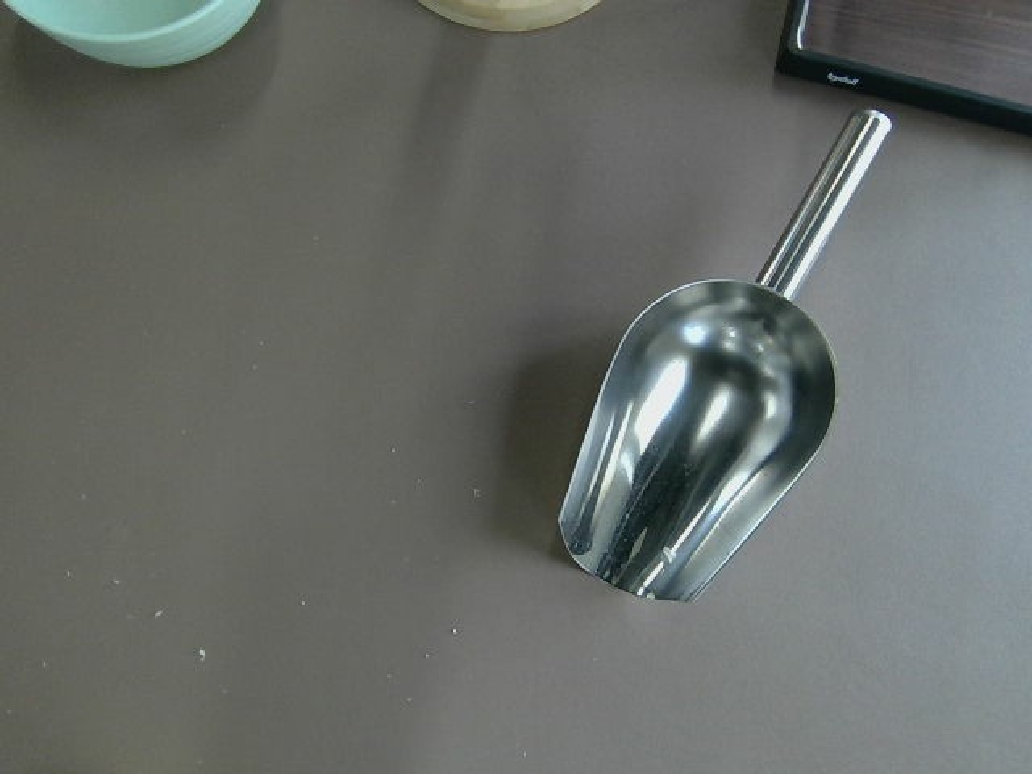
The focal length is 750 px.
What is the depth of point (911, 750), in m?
0.332
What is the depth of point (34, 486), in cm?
34.5
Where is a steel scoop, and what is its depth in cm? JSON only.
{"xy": [703, 434], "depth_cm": 33.8}
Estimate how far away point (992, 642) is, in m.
0.342
